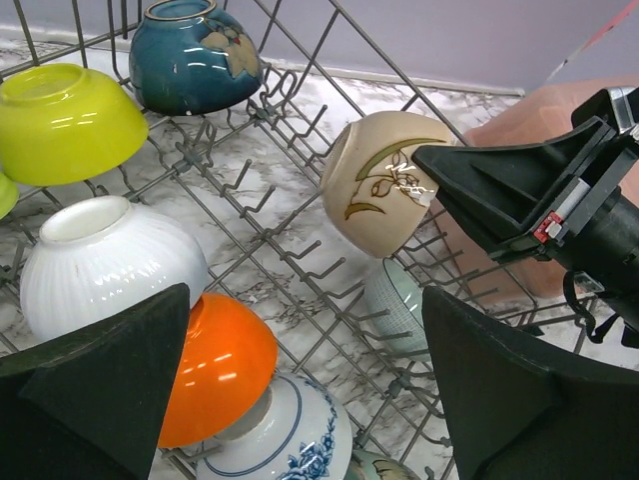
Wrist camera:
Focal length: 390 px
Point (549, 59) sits 0.718 metres from the camera.
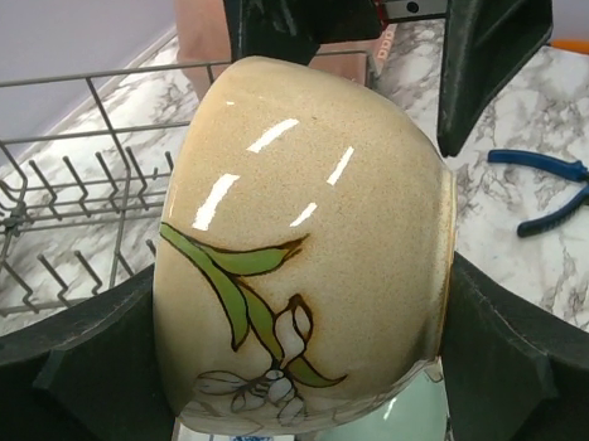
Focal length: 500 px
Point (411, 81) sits 0.679 metres from the camera.
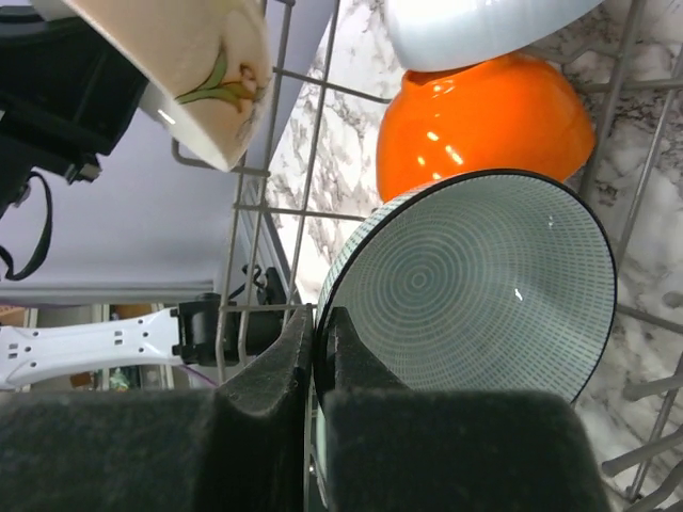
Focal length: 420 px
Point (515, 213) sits 0.153 metres from the camera.
